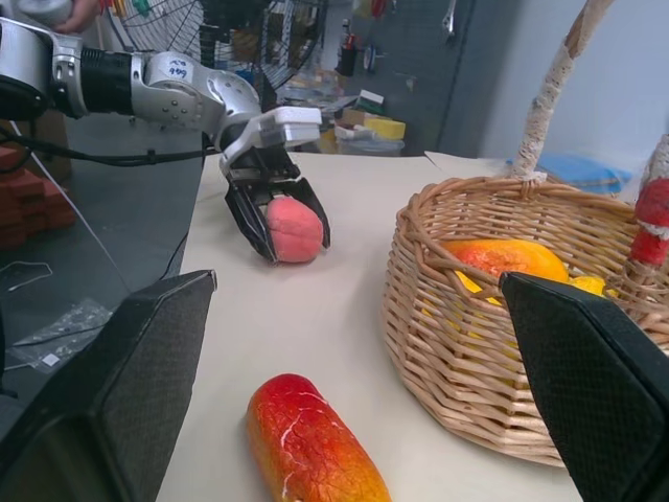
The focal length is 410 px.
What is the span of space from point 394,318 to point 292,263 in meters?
0.15

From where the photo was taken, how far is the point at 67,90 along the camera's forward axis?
0.35 meters

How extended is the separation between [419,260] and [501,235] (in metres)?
0.17

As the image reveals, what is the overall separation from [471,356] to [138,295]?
18.3cm

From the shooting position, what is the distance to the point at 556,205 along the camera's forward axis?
13.72 inches

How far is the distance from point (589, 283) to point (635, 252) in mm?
134

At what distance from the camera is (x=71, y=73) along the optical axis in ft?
1.12

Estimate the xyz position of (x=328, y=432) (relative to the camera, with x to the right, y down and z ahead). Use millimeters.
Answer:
(0, 85, 193)

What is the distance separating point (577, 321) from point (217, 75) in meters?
0.39

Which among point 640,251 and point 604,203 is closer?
point 640,251

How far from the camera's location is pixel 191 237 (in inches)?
16.49

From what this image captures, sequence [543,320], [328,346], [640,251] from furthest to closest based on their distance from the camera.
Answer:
[328,346] > [640,251] > [543,320]

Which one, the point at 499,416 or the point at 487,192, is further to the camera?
the point at 487,192

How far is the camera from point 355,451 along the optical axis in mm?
187

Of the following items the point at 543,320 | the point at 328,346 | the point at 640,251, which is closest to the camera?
the point at 543,320

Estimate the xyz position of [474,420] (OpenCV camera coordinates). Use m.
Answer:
(0.080, 0.094, 0.227)

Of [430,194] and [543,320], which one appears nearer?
[543,320]

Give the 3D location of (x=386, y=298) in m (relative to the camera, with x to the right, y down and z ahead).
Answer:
(0.040, 0.034, 0.291)

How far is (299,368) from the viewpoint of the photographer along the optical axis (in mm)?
271

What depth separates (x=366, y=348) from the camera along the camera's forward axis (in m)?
0.29

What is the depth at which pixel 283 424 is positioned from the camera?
0.20 meters

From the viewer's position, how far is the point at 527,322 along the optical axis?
91mm

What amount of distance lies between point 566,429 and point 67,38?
43.1 centimetres
